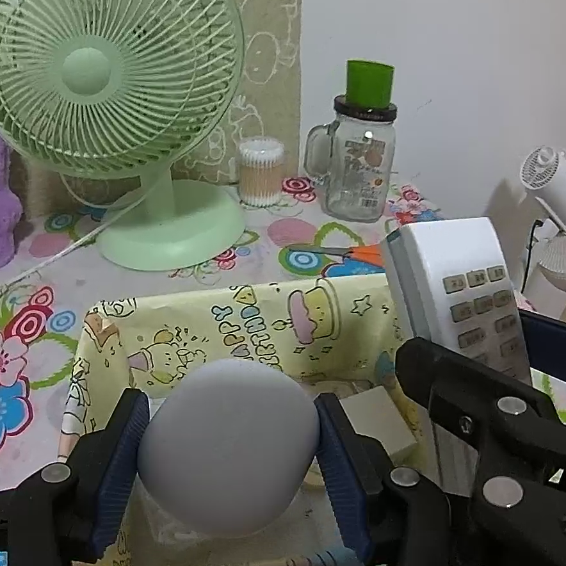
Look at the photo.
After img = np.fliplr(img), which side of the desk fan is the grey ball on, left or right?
left
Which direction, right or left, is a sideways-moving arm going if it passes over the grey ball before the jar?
right
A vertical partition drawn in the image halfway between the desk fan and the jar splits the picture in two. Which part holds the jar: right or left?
right
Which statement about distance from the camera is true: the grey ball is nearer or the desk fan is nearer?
the grey ball is nearer
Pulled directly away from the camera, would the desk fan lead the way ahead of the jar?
no
